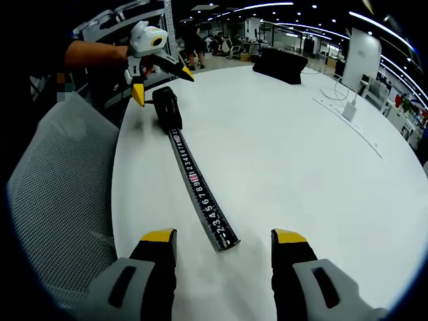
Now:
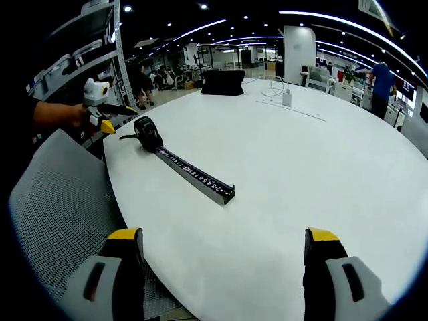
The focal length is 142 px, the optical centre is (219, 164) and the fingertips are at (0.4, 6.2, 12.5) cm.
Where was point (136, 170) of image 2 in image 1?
[144, 149]
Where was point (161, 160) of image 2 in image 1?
[171, 146]
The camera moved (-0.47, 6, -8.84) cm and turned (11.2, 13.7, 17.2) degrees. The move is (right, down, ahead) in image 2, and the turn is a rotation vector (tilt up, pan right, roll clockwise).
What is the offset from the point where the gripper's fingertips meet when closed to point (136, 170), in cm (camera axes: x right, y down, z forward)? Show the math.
In image 1: (144, 149)
Lens distortion: significant, but it mostly cancels in the depth
Without the rotation = (144, 149) rotated by (-11.2, -13.7, -17.2) degrees = (95, 210)
Disparity in x = 95 - 136 = -41 px
Pixels from centre = 95 - 219 = -124 px
Depth = (focal length × move right - pixels from centre × move ahead) / disparity = (142 × (-0.47) - (-124) × (-8.84)) / (-41) = (-66.74 - 1096.16) / (-41) = -1162.9 / (-41) = 28.4 cm
Right of the camera ≈ -18.8 cm
Down from the camera ≈ 1.5 cm
From the fingertips = (right, down, depth) - fingertips = (-18.8, 1.5, 28.4) - (0.4, 6.2, 12.5) = (-19.2, -4.7, 15.9) cm
Is that point where the fingertips would close? no
